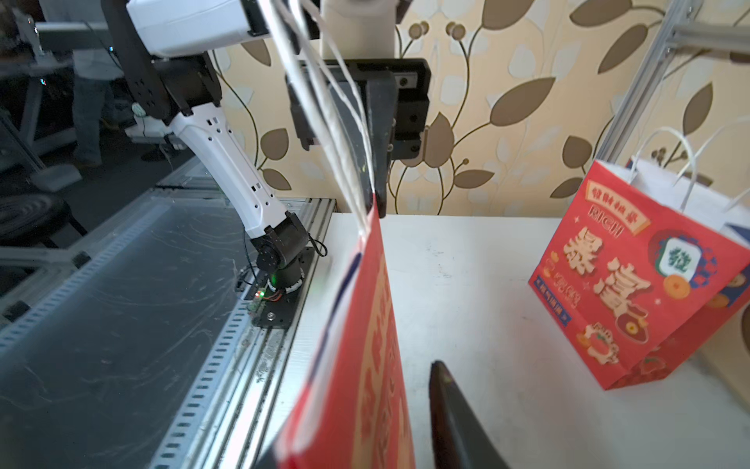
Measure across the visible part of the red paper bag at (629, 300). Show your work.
True span ≈ 25.5 cm
Edges: (589, 368), (682, 214)
Apparent span = √((682 − 589)² + (368 − 214)²) = 180 px
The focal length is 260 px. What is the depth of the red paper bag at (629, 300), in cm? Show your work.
Distance = focal length × true span / apparent span = 260 × 25.5 / 180 = 36.8 cm
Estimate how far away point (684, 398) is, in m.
0.394
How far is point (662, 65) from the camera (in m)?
0.544
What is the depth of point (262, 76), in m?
0.627
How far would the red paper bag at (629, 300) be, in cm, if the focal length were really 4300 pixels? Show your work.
Distance = focal length × true span / apparent span = 4300 × 25.5 / 180 = 609.2 cm
